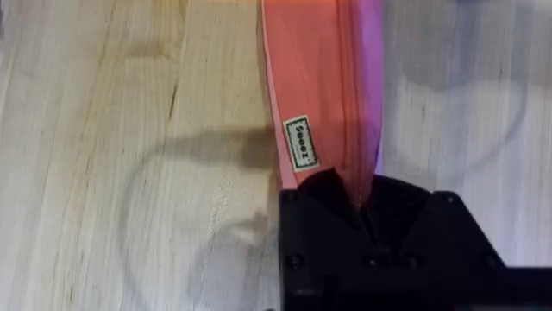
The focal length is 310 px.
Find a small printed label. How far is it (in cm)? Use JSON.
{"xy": [297, 130], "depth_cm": 21.4}
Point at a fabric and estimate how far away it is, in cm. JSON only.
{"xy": [323, 33], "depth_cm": 19.7}
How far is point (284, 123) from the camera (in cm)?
22.1
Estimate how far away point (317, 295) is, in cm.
9.4
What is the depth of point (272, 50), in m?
0.229
